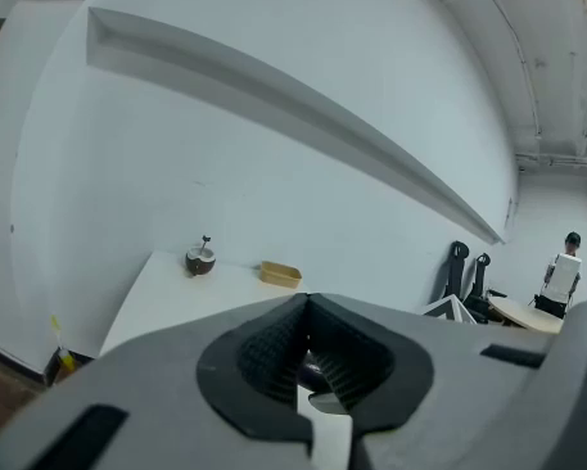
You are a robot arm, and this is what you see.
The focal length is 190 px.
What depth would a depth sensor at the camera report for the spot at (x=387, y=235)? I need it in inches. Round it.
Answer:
about 47 inches
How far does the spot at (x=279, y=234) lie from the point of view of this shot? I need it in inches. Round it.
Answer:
about 35 inches
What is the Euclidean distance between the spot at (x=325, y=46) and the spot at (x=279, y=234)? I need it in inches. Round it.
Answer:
about 33 inches
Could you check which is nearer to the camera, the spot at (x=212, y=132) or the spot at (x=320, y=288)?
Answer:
the spot at (x=212, y=132)
